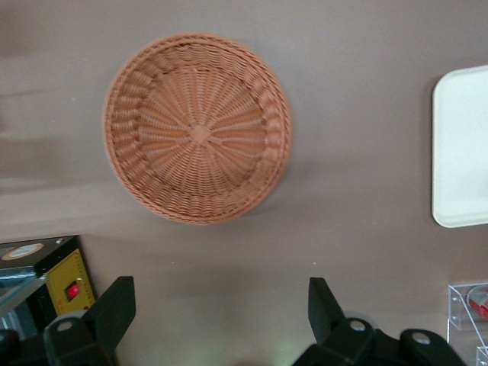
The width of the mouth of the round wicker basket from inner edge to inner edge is 27.5cm.
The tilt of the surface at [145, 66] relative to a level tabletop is 57 degrees.
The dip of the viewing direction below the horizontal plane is 75 degrees.
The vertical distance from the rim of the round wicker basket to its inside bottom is 4.8cm.
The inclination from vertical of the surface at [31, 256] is 0 degrees.
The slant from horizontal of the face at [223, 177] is 8 degrees.
